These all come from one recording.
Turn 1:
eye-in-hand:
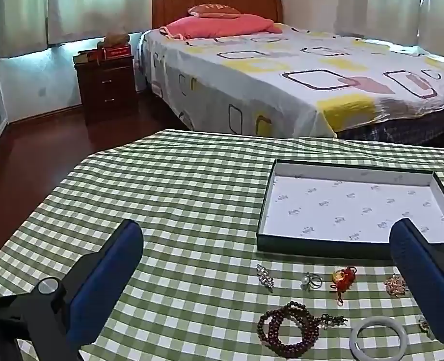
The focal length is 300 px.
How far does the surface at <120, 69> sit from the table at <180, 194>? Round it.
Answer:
1.9m
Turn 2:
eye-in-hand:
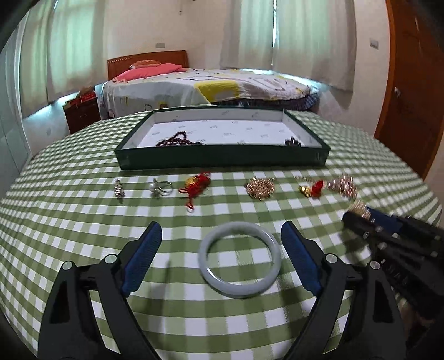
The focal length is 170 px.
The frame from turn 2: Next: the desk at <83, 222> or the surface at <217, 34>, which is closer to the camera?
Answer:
the desk at <83, 222>
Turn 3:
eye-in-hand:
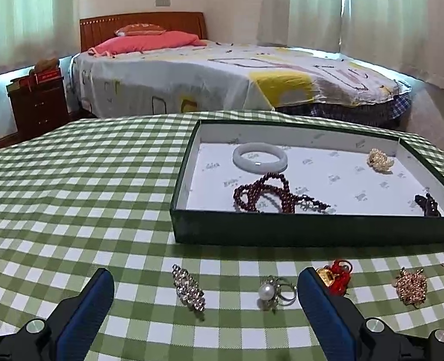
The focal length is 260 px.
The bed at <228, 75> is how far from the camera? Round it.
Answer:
0.6m
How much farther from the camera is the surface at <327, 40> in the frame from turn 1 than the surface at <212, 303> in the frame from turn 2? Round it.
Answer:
1.8m
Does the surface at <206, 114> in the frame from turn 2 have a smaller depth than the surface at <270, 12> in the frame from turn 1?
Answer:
yes
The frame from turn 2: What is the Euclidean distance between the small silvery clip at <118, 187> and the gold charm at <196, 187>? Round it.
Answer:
0.1m
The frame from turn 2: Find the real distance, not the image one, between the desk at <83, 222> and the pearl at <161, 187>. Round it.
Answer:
0.1m
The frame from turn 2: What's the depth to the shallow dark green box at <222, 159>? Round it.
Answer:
0.2m
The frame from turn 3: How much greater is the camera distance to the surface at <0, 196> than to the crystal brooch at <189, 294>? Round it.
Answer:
0.1m
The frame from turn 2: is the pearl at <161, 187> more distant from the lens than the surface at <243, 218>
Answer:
yes
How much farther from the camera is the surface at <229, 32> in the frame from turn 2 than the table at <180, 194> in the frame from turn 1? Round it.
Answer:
1.1m
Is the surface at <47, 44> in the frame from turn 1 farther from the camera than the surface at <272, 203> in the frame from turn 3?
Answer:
yes
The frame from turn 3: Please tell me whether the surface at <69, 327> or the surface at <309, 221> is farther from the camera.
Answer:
the surface at <309, 221>
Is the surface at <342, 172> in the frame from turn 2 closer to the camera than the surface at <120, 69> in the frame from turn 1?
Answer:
yes
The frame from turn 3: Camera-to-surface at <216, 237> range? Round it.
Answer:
0.2m
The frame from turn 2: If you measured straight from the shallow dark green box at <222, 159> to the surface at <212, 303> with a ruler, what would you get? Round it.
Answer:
0.2m
